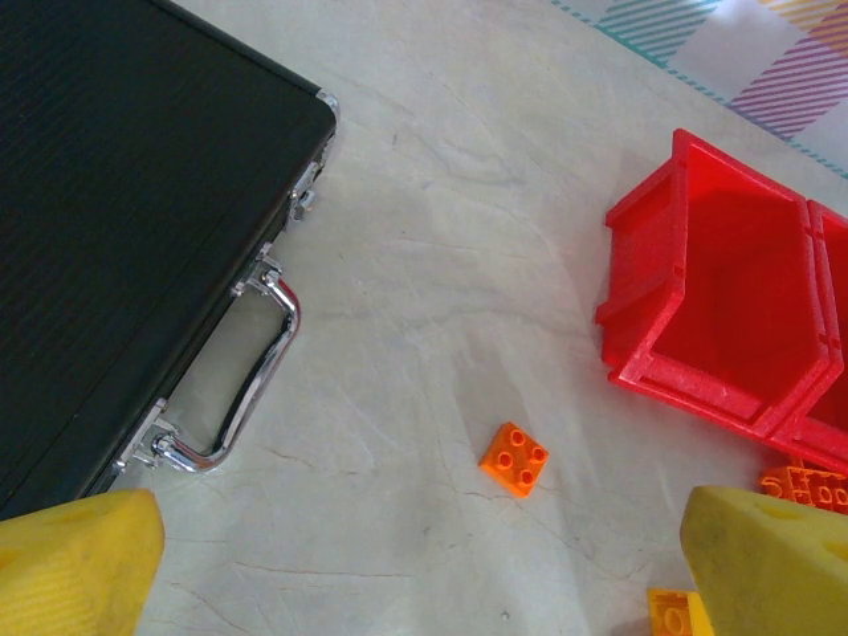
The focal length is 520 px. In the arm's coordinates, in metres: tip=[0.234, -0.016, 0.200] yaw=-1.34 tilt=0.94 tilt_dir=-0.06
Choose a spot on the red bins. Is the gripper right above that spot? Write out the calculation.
Red bins: at (722, 305)
Where the gripper would land: (281, 546)
Error right in the image ≈ 0.320 m
Error up in the image ≈ 0.171 m
Image right, in the arm's axes = (cos(yaw), sin(yaw)) = (cos(-1.34), sin(-1.34)) = (0.229, -0.973)
Image up, in the arm's axes = (-sin(yaw), cos(yaw)) = (0.973, 0.229)
Move = error right * image right + error up * image up = 0.320 * (0.229, -0.973) + 0.171 * (0.973, 0.229) = (0.240, -0.272) m
Goal = tip + move = (0.234, -0.016) + (0.240, -0.272) = (0.474, -0.288) m
Length of the move = sqrt(0.240^2 + (-0.272)^2) = 0.363 m
Lined up (within 0.02 m)? 0.363 >= 0.02, so no
